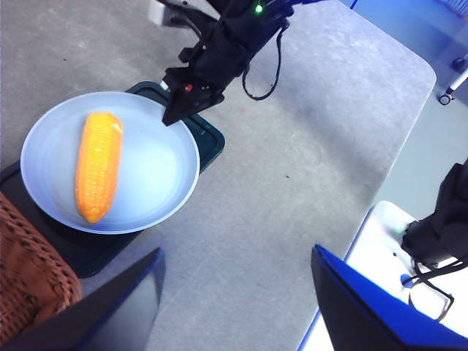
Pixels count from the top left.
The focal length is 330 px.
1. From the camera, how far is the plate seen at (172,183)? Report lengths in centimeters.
44.0 centimeters
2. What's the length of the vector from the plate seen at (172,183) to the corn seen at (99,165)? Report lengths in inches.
3.7 inches
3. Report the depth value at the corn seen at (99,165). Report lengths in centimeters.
38.4 centimeters
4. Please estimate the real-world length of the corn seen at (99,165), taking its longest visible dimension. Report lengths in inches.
5.5 inches
